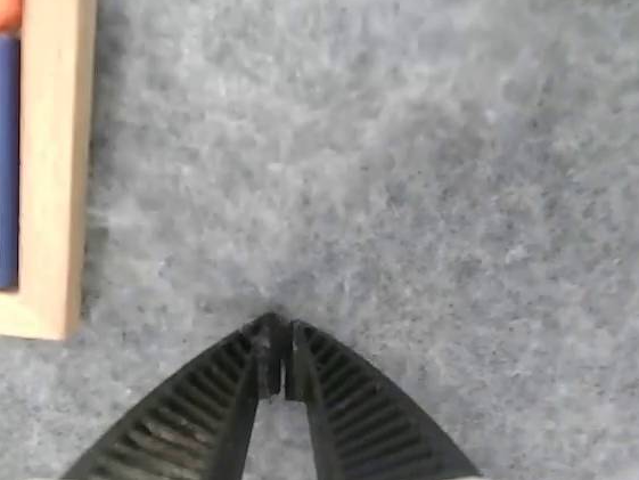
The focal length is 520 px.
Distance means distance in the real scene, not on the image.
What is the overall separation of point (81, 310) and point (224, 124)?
0.171 feet

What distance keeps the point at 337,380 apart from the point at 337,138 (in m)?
0.05

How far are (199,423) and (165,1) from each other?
0.257 feet

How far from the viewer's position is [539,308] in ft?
0.40

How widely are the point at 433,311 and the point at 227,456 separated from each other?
0.06 m

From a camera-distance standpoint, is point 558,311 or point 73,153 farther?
point 558,311

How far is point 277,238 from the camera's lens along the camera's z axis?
11.2cm

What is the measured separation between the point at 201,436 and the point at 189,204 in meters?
0.05

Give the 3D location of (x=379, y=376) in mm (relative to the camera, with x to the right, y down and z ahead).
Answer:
(12, 27, 103)

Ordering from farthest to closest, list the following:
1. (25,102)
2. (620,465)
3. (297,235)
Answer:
1. (620,465)
2. (297,235)
3. (25,102)

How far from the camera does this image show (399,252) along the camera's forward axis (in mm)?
116

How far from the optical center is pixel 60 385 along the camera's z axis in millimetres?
117

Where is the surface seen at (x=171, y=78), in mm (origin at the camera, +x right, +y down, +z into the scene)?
(-30, -32, 103)

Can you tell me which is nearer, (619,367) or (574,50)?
(574,50)

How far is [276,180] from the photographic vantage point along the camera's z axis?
0.357 feet

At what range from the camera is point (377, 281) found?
117 millimetres

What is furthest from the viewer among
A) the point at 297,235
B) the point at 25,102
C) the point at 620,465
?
the point at 620,465

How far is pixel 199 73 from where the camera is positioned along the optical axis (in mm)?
103

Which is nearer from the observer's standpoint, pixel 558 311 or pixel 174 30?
pixel 174 30

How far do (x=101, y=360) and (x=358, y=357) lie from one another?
5.8cm

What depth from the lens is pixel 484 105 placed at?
0.11 metres

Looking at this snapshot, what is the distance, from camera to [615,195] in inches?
4.59

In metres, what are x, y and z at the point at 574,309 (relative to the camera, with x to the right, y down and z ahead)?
(0.060, 0.016, 0.123)
